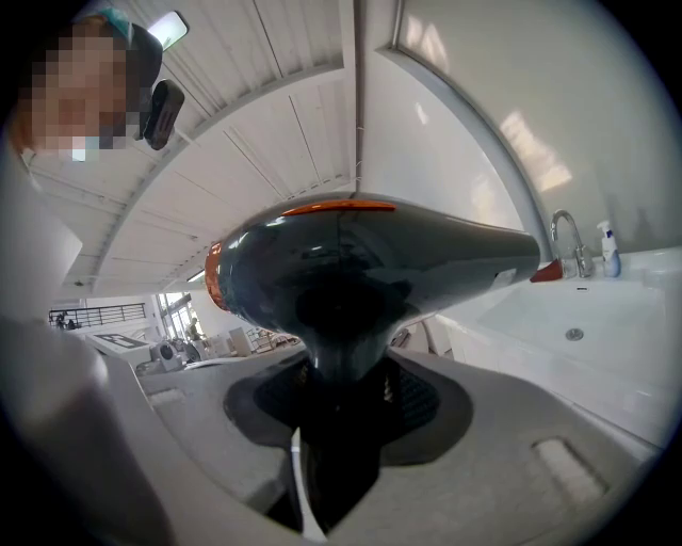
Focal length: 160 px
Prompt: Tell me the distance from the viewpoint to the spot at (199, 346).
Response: approximately 425.9 cm

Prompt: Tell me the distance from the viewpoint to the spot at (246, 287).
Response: approximately 8.1 cm

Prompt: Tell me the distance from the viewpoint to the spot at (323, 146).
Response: approximately 195.3 cm

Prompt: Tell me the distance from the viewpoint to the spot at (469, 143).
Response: approximately 58.7 cm

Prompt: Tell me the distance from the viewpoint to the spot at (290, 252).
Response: approximately 7.3 cm

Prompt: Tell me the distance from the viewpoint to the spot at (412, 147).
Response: approximately 105.2 cm

